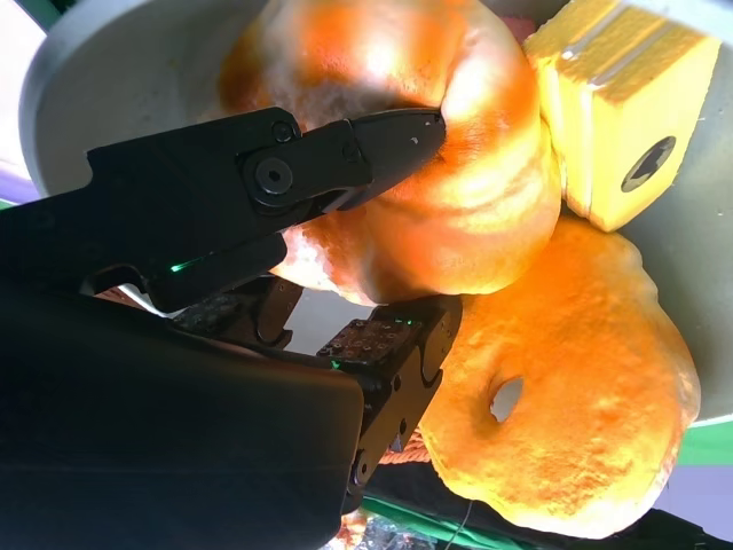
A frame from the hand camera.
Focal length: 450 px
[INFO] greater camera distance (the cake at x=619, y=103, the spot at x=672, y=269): spot at x=672, y=269
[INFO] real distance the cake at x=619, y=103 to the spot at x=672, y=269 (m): 0.09
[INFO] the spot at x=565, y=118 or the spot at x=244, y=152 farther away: spot at x=565, y=118
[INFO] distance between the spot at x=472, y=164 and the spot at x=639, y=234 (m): 0.11
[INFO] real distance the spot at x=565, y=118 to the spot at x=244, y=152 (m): 0.09
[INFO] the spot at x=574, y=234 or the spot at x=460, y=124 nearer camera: spot at x=460, y=124
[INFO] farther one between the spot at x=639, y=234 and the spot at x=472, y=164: spot at x=639, y=234
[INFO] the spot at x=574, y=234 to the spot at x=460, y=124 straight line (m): 0.08
